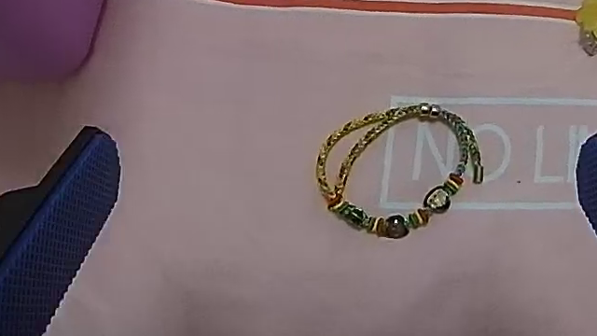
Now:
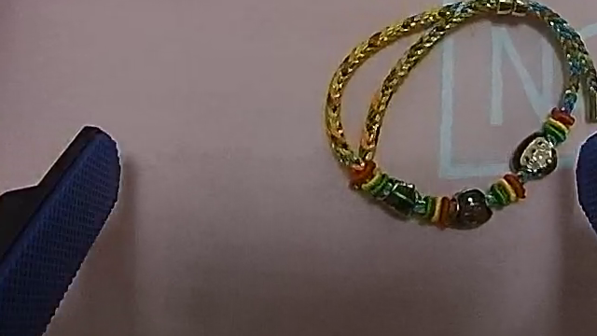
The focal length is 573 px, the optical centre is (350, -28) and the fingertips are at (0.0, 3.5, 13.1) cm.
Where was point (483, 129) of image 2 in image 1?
[407, 182]
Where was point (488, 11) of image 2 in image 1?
[415, 114]
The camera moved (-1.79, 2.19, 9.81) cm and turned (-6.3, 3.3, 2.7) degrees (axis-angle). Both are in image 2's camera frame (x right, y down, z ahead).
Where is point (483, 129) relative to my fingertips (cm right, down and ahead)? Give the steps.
In image 1: (407, 182)
Lens distortion: small
Without the rotation = (407, 182) rotated by (6.3, -3.3, -2.7) degrees = (380, 110)
Shift in x = 380 - 483 = -103 px
Pixels from centre = 380 - 350 = 30 px
Depth = (focal length · move right - pixels from centre · move ahead) / shift = (573 · (-1.79) - 30 · 9.81) / (-103) = (-1025.67 - 294.3) / (-103) = -1319.97 / (-103) = 12.8 cm
Right of the camera ≈ 3.1 cm
Down from the camera ≈ 3.7 cm
Offset = (right, down, depth) - fingertips = (3.1, 3.7, 12.8) - (0.0, 3.5, 13.1) = (3.1, 0.2, -0.3) cm
Is that point where the fingertips would close? maybe
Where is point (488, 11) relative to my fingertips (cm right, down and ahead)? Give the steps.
In image 1: (415, 114)
Lens distortion: small
Without the rotation = (415, 114) rotated by (6.3, -3.3, -2.7) degrees = (386, 46)
Shift in x = 386 - 488 = -102 px
Pixels from centre = 386 - 350 = 36 px
Depth = (focal length · move right - pixels from centre · move ahead) / shift = (573 · (-1.79) - 36 · 9.81) / (-102) = (-1025.67 - 353.16) / (-102) = -1378.83 / (-102) = 13.5 cm
Right of the camera = (x - centre x) · depth / focal length = (488 - 350) · 13.5 / 573 = 3.3 cm
Down from the camera = (y - centre y) · depth / focal length = (11 - (-28)) · 13.5 / 573 = 0.9 cm
Offset = (right, down, depth) - fingertips = (3.3, 0.9, 13.5) - (0.0, 3.5, 13.1) = (3.3, -2.6, 0.4) cm
Is that point where the fingertips would close? no
